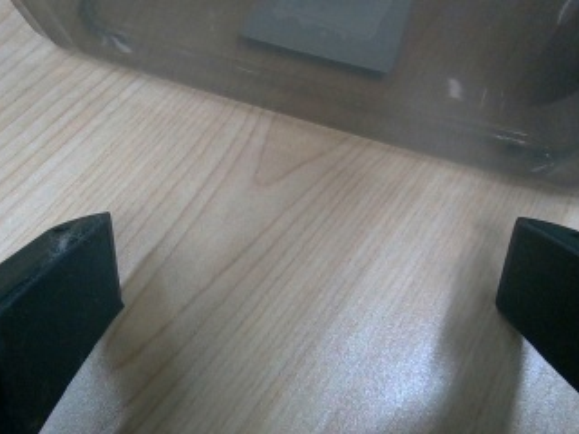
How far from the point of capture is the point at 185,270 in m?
0.098

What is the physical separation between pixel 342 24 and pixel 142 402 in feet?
0.431

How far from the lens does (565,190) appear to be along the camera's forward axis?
113 millimetres

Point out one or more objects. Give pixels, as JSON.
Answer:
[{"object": "clear plastic box", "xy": [359, 82]}]

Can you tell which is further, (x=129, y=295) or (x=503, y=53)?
(x=503, y=53)

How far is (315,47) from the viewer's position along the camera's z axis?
133mm

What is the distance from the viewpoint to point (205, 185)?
10.8cm

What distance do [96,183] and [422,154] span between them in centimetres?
9.3

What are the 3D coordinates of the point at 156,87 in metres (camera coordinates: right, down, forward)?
(-0.042, -0.041, 0.122)

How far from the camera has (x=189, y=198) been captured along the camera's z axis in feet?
0.349

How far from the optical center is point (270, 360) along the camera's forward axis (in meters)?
0.090

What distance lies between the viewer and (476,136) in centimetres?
12.0

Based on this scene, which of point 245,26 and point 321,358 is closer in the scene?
point 321,358

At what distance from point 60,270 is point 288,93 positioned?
86 mm

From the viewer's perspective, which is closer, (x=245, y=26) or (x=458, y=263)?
(x=458, y=263)

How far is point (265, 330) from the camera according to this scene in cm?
9.2

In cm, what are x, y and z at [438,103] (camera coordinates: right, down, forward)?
(4.6, -3.5, 12.5)
